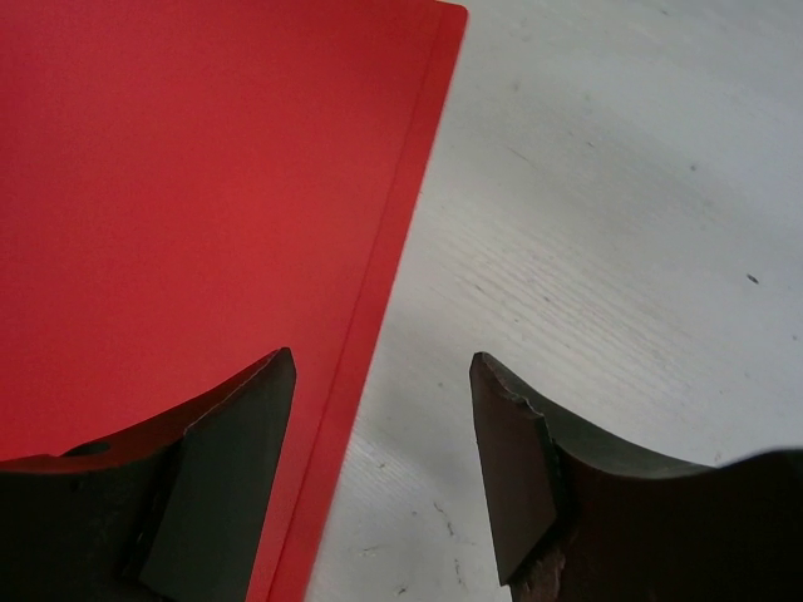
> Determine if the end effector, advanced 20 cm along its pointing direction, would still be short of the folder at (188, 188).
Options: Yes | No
No
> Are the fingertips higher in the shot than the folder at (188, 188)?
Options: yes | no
no
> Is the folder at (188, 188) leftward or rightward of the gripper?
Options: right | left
left
